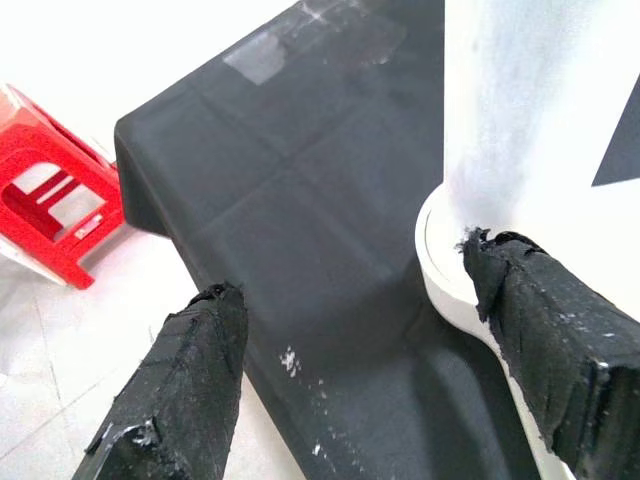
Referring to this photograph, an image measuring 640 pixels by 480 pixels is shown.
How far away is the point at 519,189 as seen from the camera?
0.132 m

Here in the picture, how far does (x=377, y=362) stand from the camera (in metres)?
0.235

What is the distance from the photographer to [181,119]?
1.406 ft

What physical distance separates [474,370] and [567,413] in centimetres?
16.4

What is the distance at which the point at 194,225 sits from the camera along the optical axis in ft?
1.115

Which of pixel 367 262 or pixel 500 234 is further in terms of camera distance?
pixel 367 262

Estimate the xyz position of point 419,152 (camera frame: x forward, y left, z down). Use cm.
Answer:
(31.3, -7.6, -6.6)

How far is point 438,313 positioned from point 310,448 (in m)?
0.104

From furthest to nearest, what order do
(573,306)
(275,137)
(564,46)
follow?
(275,137), (564,46), (573,306)

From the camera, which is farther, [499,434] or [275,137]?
[275,137]

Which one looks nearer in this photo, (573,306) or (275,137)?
(573,306)

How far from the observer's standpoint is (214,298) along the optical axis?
91mm

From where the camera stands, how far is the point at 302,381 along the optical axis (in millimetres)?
239

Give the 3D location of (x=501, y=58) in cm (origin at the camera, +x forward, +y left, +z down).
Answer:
(10.5, -4.7, -4.7)

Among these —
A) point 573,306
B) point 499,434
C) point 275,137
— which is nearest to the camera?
point 573,306

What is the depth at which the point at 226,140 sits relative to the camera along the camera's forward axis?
390mm

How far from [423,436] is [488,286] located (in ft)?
0.498

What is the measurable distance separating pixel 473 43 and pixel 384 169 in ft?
0.676

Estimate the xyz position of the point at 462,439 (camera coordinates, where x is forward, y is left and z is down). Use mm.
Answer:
(204, -71, 103)

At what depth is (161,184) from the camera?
0.384 meters

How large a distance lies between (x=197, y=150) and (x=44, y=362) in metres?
1.014

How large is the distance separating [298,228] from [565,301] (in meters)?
0.243

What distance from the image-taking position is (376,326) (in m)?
0.246
